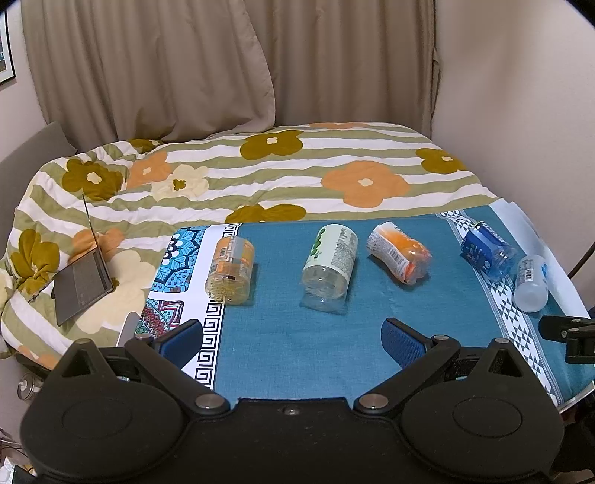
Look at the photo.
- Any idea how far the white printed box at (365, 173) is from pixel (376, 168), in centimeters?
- This image doesn't seem to have a white printed box in it.
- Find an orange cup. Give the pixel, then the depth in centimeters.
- (398, 252), 35.1 cm
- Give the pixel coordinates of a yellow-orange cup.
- (231, 273)
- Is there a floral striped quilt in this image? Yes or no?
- Yes.
